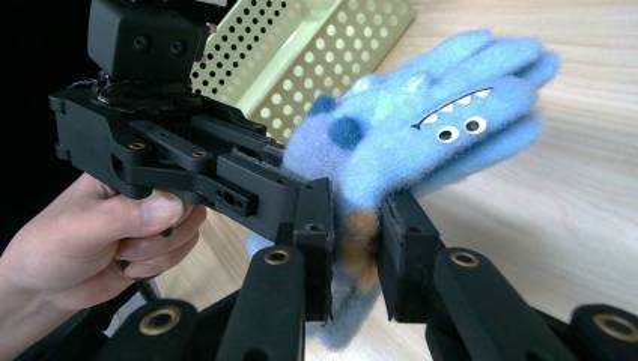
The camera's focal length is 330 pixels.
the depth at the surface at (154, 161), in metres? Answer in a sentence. The surface at (154, 161) is at a depth of 0.125 m.
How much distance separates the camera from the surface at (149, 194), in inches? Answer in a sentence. In this image, the depth of the surface at (149, 194) is roughly 5.5 in.
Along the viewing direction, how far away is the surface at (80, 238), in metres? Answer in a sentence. Along the camera's viewing axis, the surface at (80, 238) is 0.151 m out.
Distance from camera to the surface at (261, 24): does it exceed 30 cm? yes
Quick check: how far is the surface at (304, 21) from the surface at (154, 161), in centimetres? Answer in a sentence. A string stretched from the surface at (304, 21) to the surface at (154, 161) would measure 40.5 cm.
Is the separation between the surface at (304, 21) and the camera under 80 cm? yes
